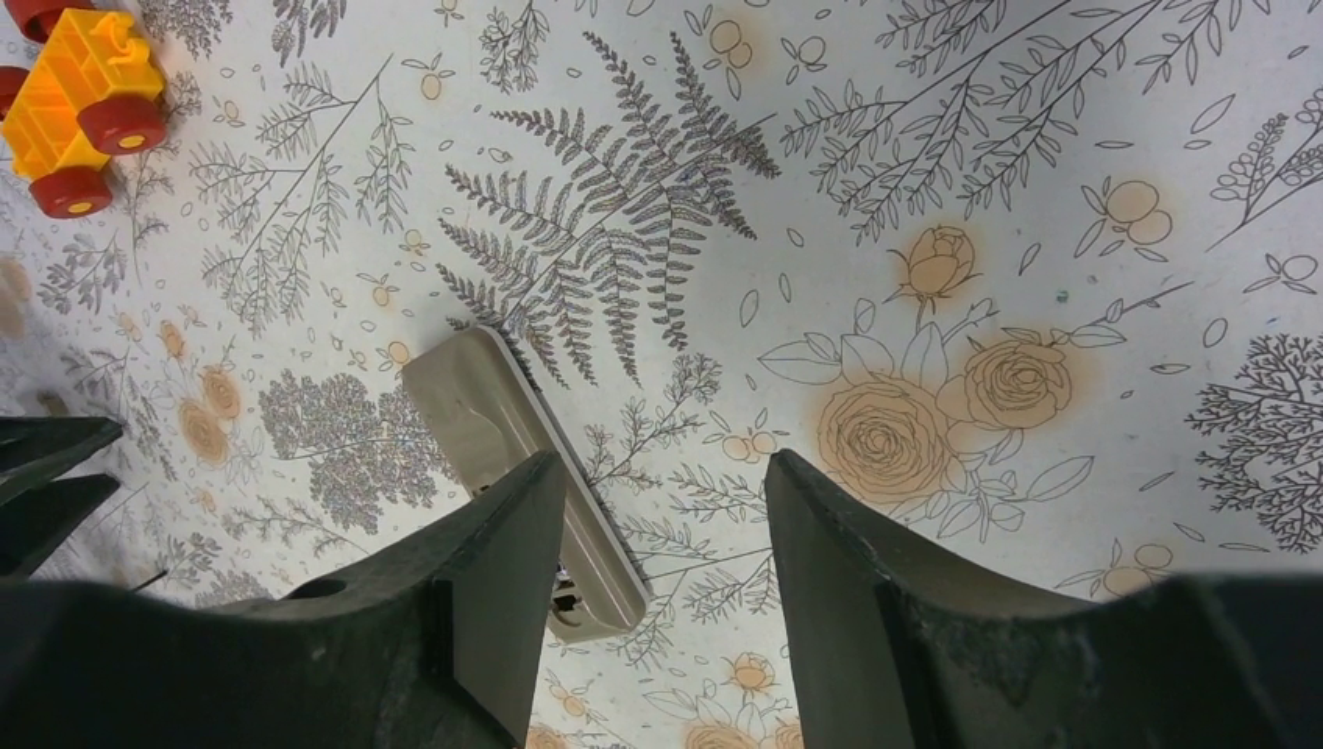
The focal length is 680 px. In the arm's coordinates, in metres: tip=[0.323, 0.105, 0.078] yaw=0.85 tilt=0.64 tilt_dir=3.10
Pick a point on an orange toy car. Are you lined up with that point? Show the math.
Orange toy car: pixel (80, 113)
Spot straight below the gripper: (768, 357)
Error right in the image ≈ -0.273 m
Error up in the image ≈ 0.074 m
Image right, in the arm's axes = (cos(yaw), sin(yaw)) = (cos(0.85), sin(0.85)) = (0.660, 0.751)
Image up, in the arm's axes = (-sin(yaw), cos(yaw)) = (-0.751, 0.660)
Move = error right · image right + error up · image up = -0.273 · (0.660, 0.751) + 0.074 · (-0.751, 0.660) = (-0.236, -0.156) m
New position = tip + move = (0.323, 0.105) + (-0.236, -0.156) = (0.087, -0.051) m
Length of the move = √((-0.236)² + (-0.156)²) = 0.283 m
Lined up (within 0.02 m)? 0.283 ≥ 0.02, so no
